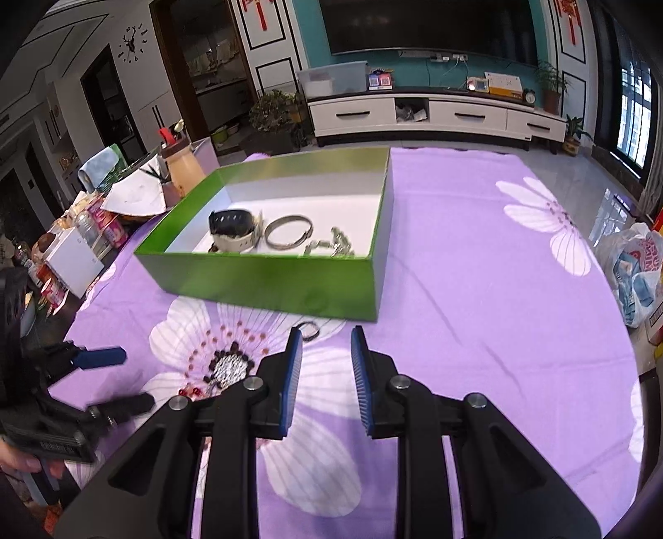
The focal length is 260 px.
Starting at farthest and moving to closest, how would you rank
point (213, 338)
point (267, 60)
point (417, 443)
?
point (267, 60)
point (213, 338)
point (417, 443)

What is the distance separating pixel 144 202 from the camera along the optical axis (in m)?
0.430

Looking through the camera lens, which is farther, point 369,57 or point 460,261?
point 369,57

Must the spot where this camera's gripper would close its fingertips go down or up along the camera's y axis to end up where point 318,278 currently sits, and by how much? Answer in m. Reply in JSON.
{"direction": "up", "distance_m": 0.031}

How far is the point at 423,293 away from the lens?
0.218 metres

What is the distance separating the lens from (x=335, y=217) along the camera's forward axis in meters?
0.322

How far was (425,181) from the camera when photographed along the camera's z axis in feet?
1.159

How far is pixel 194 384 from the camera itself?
0.192 metres

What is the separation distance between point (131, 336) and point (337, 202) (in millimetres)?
332

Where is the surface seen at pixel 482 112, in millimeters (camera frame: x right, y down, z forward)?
(1072, -1091, 1268)

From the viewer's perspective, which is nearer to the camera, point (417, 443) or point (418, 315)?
point (417, 443)

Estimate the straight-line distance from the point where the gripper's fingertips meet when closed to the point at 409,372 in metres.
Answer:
0.083

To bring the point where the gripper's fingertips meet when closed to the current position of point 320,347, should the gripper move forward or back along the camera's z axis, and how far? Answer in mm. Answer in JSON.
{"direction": "forward", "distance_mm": 73}

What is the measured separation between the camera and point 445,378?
0.161 m

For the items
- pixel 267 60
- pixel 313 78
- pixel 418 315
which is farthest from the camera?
pixel 267 60

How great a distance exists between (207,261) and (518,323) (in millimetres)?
276

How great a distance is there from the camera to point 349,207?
1.086ft

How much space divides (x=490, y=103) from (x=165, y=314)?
6.618 feet

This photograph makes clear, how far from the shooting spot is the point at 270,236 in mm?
321

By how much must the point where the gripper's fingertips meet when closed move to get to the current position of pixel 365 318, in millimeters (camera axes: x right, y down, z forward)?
(30, 3, 76)

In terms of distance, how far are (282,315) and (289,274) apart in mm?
63

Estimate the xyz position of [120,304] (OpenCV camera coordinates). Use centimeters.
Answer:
(-31.7, 5.4, 29.3)

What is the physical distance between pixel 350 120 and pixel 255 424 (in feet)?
6.155

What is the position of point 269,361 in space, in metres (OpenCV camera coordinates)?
(-0.022, 0.034, 0.090)

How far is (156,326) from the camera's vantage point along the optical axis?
250 millimetres

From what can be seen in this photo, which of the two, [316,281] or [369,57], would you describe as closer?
[316,281]

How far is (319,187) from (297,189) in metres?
0.035
